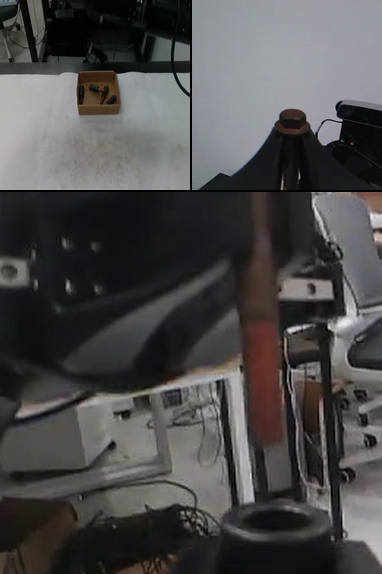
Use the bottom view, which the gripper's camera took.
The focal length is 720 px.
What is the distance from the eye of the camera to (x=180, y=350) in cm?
21.5

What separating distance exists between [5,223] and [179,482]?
2818mm

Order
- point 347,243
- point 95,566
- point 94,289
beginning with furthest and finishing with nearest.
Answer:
point 347,243, point 95,566, point 94,289

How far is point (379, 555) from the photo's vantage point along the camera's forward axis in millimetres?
2241

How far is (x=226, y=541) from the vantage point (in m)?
0.108

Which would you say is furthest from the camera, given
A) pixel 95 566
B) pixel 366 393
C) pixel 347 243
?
pixel 366 393

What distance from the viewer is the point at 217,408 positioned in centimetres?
361.1

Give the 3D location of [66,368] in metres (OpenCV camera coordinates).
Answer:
(-0.035, -0.004, 0.208)

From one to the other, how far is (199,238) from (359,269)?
8.384ft

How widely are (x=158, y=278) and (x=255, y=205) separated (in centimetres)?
3.3

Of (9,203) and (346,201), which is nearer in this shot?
(9,203)

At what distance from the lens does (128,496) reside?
295.0 centimetres

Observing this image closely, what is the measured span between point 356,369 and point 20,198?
2.484 meters

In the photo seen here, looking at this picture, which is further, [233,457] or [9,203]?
[233,457]

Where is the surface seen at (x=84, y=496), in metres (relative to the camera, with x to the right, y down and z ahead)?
(-0.438, 0.467, 3.023)

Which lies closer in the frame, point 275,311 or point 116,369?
point 275,311

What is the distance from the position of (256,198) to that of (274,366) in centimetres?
3.7

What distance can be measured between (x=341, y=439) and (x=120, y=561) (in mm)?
1396

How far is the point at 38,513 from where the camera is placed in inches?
92.74

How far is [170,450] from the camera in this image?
3292mm

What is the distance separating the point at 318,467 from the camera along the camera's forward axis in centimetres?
270.6

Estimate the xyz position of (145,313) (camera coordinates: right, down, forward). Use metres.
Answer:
(-0.011, -0.018, 0.185)

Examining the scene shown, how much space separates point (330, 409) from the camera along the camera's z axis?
231.6 cm
